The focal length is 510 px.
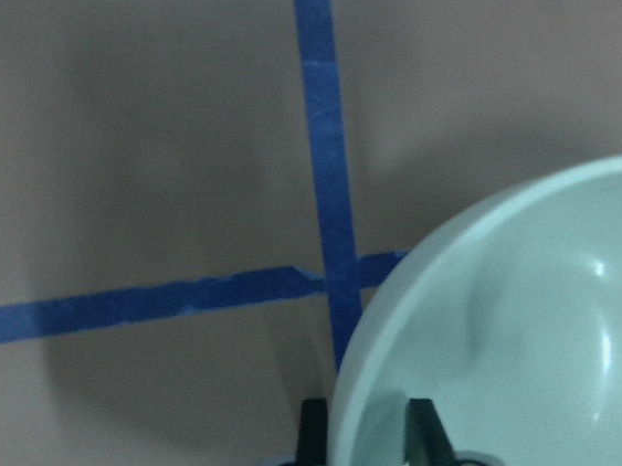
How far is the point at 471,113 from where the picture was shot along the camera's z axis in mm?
151

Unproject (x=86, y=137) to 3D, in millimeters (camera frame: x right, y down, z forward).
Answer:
(-57, -24, 134)

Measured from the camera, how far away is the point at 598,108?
159 mm

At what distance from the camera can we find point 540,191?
11.0cm

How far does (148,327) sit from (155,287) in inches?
0.45

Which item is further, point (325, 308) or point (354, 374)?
point (325, 308)

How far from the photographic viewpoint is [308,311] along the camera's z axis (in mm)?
151

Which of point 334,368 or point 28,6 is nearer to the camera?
point 28,6

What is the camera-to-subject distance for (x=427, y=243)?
141 mm

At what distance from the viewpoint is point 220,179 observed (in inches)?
5.55

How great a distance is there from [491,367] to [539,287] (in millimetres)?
27

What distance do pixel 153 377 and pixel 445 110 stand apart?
0.373ft

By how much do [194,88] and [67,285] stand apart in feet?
0.20

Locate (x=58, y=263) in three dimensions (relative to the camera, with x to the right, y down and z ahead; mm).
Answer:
(-66, 8, 137)

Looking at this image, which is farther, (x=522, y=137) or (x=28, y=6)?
(x=522, y=137)

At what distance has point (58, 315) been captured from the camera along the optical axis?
139mm

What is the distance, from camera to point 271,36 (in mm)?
139

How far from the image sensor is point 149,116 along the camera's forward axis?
136mm

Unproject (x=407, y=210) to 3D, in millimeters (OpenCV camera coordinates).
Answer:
(29, -7, 152)

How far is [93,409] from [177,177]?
2.71 inches
